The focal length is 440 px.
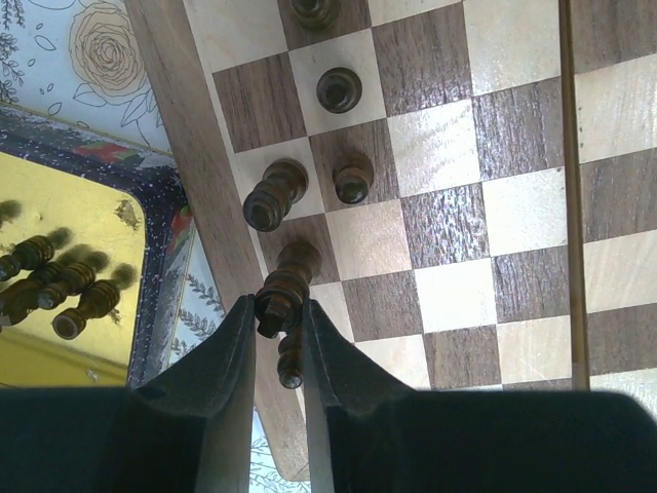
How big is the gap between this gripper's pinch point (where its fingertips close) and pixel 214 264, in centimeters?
5.5

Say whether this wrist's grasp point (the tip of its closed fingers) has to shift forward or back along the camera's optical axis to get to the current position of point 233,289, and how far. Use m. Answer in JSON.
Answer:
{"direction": "forward", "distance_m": 0.044}

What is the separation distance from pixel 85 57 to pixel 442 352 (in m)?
0.20

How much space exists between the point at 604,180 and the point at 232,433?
0.521ft

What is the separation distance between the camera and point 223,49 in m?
0.16

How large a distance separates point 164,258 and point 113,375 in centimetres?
11.7

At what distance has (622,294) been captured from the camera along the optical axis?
0.18 metres

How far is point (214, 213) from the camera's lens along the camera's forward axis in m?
0.18

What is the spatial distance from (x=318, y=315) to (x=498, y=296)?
0.09m

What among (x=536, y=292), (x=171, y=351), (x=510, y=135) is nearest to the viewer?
(x=510, y=135)

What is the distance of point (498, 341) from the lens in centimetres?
19.2

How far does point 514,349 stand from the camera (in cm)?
19.2

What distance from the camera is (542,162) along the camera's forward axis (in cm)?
16.4

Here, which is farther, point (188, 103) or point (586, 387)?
point (586, 387)

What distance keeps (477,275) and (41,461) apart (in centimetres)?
17.2

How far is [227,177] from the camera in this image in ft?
0.57

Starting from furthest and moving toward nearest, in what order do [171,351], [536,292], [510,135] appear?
[171,351] → [536,292] → [510,135]

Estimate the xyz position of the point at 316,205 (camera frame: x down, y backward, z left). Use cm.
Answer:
(-1.6, -17.6, 0.5)

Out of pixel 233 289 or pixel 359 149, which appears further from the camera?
pixel 233 289

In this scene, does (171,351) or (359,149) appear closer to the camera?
(359,149)

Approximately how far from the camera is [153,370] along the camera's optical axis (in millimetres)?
210

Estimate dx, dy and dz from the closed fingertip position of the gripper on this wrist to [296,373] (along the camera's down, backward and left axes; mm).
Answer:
(25, -9, -4)

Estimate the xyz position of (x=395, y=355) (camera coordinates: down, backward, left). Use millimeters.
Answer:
(48, -198, -29)

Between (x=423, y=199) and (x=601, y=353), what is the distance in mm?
100

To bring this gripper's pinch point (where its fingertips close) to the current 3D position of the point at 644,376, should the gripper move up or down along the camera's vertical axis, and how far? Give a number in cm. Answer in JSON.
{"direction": "down", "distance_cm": 3.4}

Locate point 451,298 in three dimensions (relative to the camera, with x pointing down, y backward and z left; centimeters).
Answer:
(2.1, -18.6, -5.0)

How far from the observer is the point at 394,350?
7.77 inches
